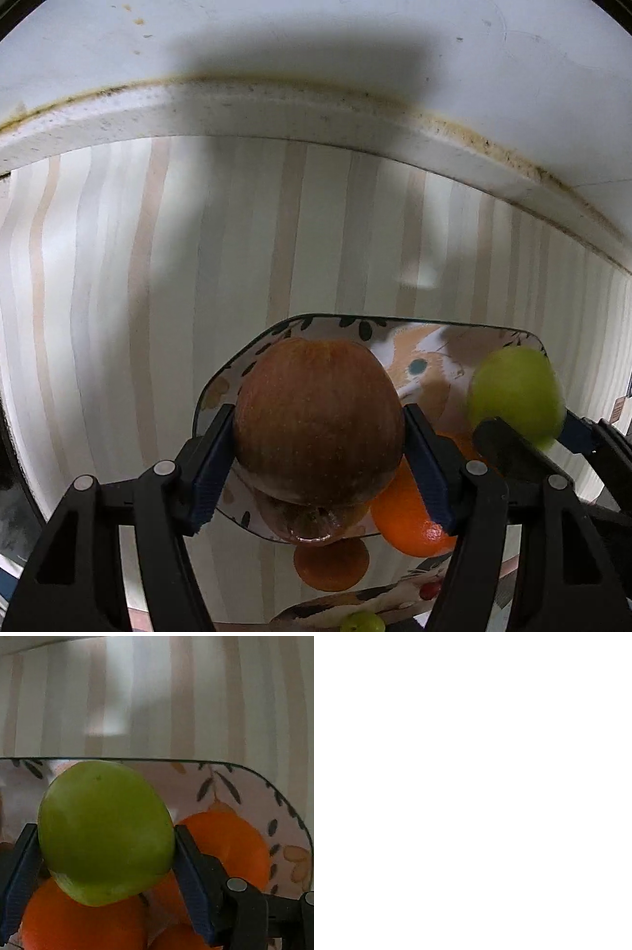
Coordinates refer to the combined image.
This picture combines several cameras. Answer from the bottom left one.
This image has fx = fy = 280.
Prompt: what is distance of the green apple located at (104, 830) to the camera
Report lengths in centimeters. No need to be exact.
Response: 9 centimeters from the camera.

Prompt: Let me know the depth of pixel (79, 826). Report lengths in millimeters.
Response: It's 92 millimeters away.

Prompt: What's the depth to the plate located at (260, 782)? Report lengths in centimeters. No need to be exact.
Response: I'd estimate 15 centimeters.

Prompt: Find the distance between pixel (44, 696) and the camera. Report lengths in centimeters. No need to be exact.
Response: The depth is 20 centimeters.

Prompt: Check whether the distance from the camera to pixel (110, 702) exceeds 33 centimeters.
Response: no

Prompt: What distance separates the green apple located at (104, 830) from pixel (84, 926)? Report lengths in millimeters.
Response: Around 68 millimeters.

